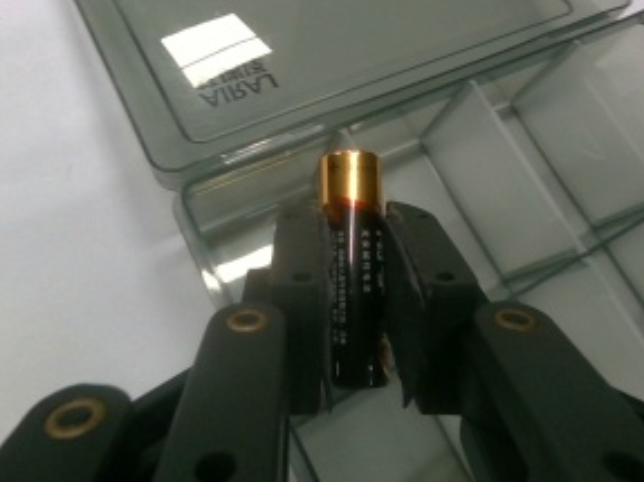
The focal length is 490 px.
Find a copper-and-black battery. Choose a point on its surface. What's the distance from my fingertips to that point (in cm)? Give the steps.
Where the fingertips would meet: at (347, 245), depth ≈ 11.4 cm
Copper-and-black battery: at (348, 182), depth ≈ 9.9 cm
Ahead = object depth - fingertip depth = 9.9 - 11.4 = -1.5 cm
Right of the fingertips ≈ -0.1 cm
Down from the fingertips ≈ -1.4 cm
Total distance = sqrt(ahead^2 + right^2 + down^2) = sqrt((-1.5)^2 + (-0.1)^2 + (-1.4)^2) = 2.1 cm
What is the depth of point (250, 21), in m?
0.19
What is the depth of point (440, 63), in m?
0.20
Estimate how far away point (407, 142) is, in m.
0.19
